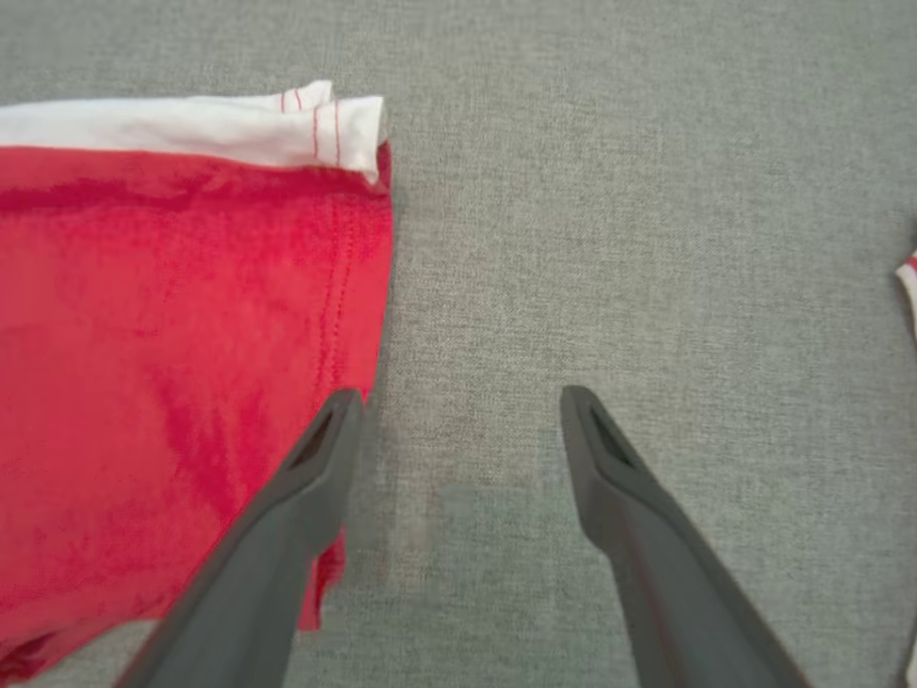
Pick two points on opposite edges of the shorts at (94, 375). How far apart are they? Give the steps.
Actual span: about 14.5 cm
Opposite edges: (94, 100), (94, 639)
Apparent span = 639 - 100 = 539 px
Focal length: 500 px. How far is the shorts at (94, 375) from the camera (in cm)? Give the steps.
Depth = focal length * actual span / apparent span = 500 * 14.5 / 539 = 13.5 cm
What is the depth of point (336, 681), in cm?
13.7
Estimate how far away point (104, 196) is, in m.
0.145
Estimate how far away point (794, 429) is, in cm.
15.2
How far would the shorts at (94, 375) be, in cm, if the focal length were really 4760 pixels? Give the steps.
Depth = focal length * actual span / apparent span = 4760 * 14.5 / 539 = 128.1 cm
